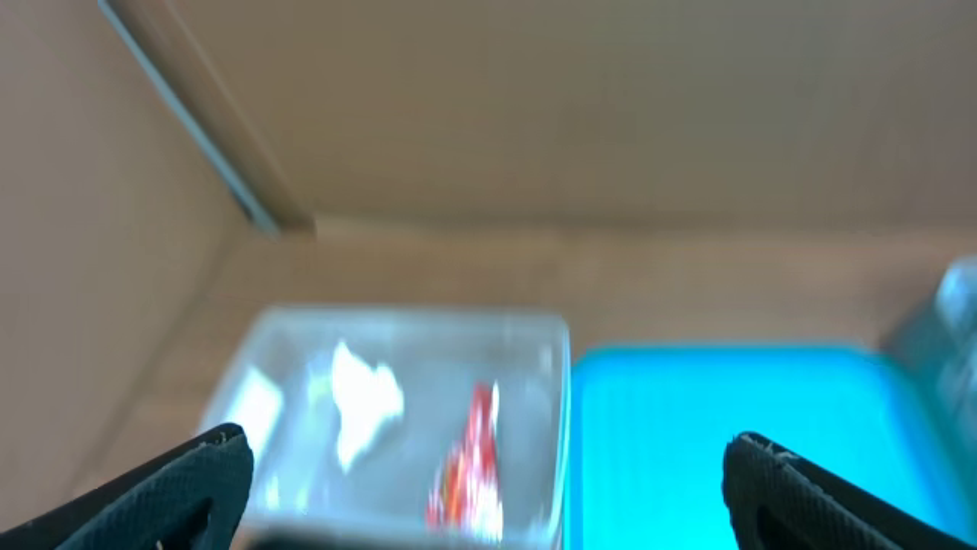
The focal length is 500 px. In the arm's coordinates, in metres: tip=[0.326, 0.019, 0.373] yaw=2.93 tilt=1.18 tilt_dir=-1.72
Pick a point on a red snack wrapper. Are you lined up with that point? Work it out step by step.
Red snack wrapper: at (463, 501)
Spot straight below the gripper: below the image
Gap right in the image ≈ -0.075 m
Gap up in the image ≈ 0.097 m
Image right, in the arm's axes = (cos(yaw), sin(yaw)) = (cos(2.93), sin(2.93)) = (-0.978, 0.210)
Image up, in the arm's axes = (-sin(yaw), cos(yaw)) = (-0.210, -0.978)
Move = gap right * image right + gap up * image up = -0.075 * (-0.978, 0.210) + 0.097 * (-0.210, -0.978) = (0.053, -0.111) m
Goal = tip + move = (0.326, 0.019) + (0.053, -0.111) = (0.379, -0.092) m
Distance to move = sqrt(0.053^2 + (-0.111)^2) = 0.123 m
Lined up (within 0.02 m)? 0.123 >= 0.02, so no
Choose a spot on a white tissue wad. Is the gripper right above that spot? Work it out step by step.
White tissue wad: at (368, 394)
Spot straight below the gripper: below the image
Gap right in the image ≈ -0.171 m
Gap up in the image ≈ 0.194 m
Image right, in the arm's axes = (cos(yaw), sin(yaw)) = (cos(2.93), sin(2.93)) = (-0.978, 0.210)
Image up, in the arm's axes = (-sin(yaw), cos(yaw)) = (-0.210, -0.978)
Move = gap right * image right + gap up * image up = -0.171 * (-0.978, 0.210) + 0.194 * (-0.210, -0.978) = (0.126, -0.226) m
Goal = tip + move = (0.326, 0.019) + (0.126, -0.226) = (0.452, -0.207) m
Distance to move = sqrt(0.126^2 + (-0.226)^2) = 0.259 m
Lined up (within 0.02 m)? 0.259 >= 0.02, so no
